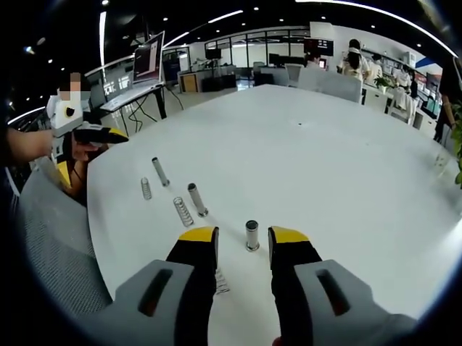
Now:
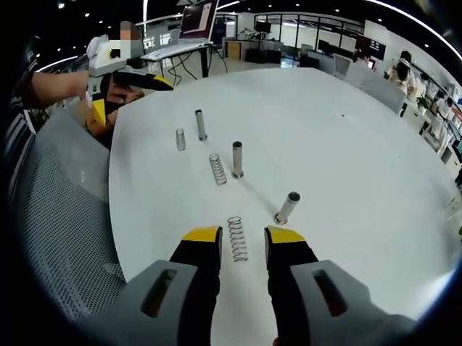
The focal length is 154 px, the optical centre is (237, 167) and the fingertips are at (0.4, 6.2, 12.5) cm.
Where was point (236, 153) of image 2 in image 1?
[193, 194]
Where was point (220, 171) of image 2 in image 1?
[185, 213]
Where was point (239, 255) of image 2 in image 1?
[220, 287]
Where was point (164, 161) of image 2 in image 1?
[134, 213]
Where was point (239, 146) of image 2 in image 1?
[194, 187]
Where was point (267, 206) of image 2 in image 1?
[236, 237]
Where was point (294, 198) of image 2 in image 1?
[252, 227]
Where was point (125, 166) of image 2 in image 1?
[102, 222]
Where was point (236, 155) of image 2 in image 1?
[194, 197]
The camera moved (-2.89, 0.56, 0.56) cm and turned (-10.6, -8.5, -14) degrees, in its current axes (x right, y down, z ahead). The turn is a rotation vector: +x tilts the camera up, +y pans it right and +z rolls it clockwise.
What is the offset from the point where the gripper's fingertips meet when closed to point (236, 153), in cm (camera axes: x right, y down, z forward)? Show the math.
Same point in image 1: (193, 194)
Lens distortion: too large to triangulate
Estimated depth: about 18.8 cm
Right of the camera = (x - centre x) * depth / focal length = (236 - 237) * 18.8 / 154 = -0.1 cm
Down from the camera = (y - centre y) * depth / focal length = (153 - 167) * 18.8 / 154 = -1.7 cm
Offset = (right, down, depth) - fingertips = (-0.1, -1.7, 18.8) - (0.4, 6.2, 12.5) = (-0.5, -7.9, 6.3) cm
Between the fingers? no
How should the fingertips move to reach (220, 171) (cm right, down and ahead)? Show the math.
Same point in image 1: (185, 213)
Lens distortion: too large to triangulate
Estimated depth: about 22.8 cm
Right of the camera = (x - centre x) * depth / focal length = (220 - 237) * 22.8 / 154 = -2.5 cm
Down from the camera = (y - centre y) * depth / focal length = (171 - 167) * 22.8 / 154 = 0.6 cm
Offset = (right, down, depth) - fingertips = (-2.5, 0.6, 22.8) - (0.4, 6.2, 12.5) = (-2.9, -5.6, 10.3) cm
Between the fingers? no
